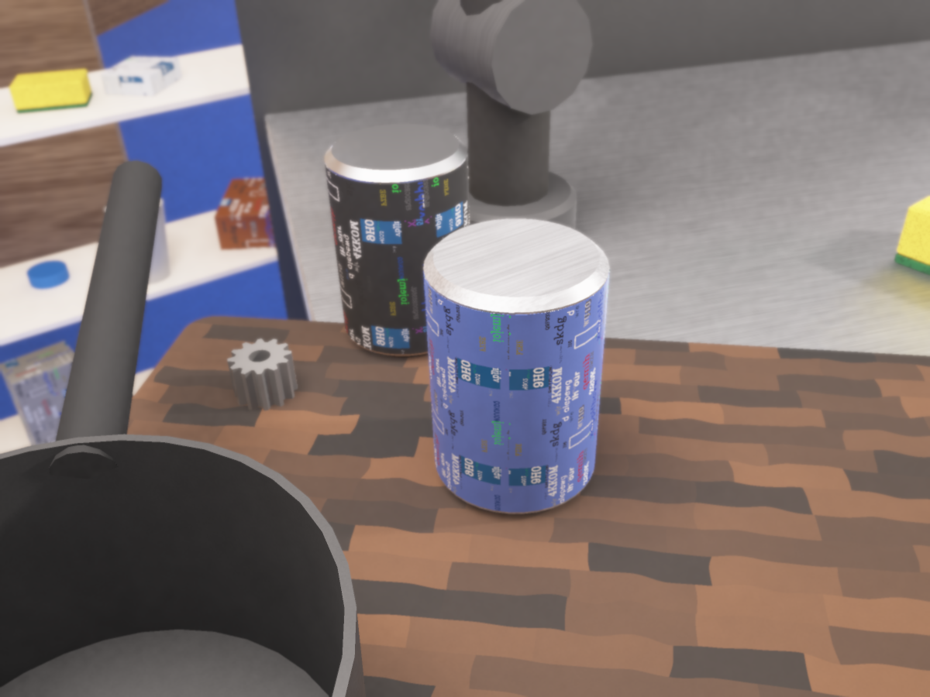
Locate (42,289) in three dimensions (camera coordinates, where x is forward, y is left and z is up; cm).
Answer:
(127.5, 62.1, 8.7)

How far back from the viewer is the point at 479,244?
0.353 metres

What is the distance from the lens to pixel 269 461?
0.412 metres

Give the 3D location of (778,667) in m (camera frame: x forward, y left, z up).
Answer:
(0.312, -0.113, -0.115)

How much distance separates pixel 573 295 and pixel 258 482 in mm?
132

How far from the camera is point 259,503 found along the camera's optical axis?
0.274 m

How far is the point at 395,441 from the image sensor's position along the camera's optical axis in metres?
0.422

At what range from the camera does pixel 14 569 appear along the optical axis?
0.963 ft

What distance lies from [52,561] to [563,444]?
0.639 feet

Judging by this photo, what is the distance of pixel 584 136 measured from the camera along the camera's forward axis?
75.6 cm

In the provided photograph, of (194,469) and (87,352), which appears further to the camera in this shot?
(87,352)

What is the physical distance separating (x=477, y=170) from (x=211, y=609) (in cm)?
33.3

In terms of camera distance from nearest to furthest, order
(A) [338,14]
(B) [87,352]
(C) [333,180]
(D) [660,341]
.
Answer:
(B) [87,352], (C) [333,180], (D) [660,341], (A) [338,14]

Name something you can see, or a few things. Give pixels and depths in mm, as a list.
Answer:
- gear [263,374]: 434 mm

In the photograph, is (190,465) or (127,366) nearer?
(190,465)

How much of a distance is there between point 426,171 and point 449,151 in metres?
0.023

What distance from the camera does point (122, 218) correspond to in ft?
1.201

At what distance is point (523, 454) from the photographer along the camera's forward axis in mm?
355
